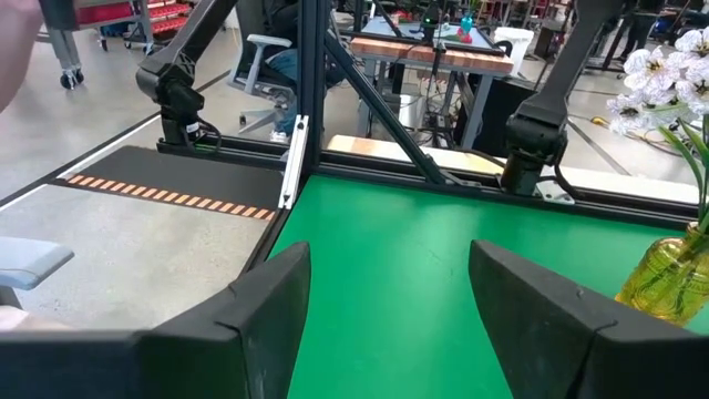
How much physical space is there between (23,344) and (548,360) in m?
0.08

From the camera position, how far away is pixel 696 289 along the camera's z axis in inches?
14.21

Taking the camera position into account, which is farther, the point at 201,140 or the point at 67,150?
the point at 67,150

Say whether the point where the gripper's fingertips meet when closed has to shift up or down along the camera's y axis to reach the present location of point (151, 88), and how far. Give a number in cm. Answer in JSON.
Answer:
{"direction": "up", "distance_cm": 19.8}

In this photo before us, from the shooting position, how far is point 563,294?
69mm

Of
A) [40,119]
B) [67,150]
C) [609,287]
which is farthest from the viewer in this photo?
[40,119]

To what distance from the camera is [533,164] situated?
0.57m

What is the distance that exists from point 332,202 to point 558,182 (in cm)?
38.6

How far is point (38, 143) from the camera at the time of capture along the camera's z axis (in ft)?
7.77

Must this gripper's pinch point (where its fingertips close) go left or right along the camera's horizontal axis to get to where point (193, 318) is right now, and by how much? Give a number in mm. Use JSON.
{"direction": "left", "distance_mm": 38}

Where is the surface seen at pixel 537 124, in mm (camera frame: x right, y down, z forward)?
(278, -108, 536)

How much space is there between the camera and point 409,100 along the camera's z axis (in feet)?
9.79

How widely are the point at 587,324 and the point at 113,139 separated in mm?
3026

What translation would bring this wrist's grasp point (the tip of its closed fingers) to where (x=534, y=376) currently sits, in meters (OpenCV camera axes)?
(0.027, 0.019, -0.035)

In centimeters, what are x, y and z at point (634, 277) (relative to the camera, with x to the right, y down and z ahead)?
(32.7, 9.4, 41.1)

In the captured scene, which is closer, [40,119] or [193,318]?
[193,318]

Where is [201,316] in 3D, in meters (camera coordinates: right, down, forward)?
(-0.027, 0.021, 0.063)

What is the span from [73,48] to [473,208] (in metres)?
3.94

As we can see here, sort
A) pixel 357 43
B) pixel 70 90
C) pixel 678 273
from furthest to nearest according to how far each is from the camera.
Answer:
pixel 70 90, pixel 357 43, pixel 678 273

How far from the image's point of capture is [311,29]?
0.51 meters

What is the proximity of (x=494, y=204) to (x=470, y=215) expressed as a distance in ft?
0.20

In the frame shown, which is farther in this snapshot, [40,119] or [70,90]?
[70,90]

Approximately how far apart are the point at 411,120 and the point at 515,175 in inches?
85.82

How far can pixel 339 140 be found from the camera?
748mm

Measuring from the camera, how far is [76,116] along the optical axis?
275.2 centimetres

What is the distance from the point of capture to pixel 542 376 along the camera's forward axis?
0.07m

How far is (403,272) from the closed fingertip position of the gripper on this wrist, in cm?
35.4
